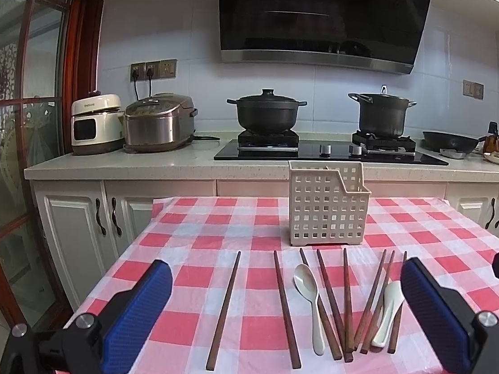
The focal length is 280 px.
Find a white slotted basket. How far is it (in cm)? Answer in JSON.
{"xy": [329, 195], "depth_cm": 48.3}
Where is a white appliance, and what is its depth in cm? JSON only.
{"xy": [97, 127], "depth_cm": 88.8}
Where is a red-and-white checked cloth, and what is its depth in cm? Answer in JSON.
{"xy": [197, 234], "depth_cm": 54.1}
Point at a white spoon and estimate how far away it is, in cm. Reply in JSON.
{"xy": [304, 278], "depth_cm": 40.7}
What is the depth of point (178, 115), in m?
0.95
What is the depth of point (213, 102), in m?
1.25
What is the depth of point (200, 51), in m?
1.18
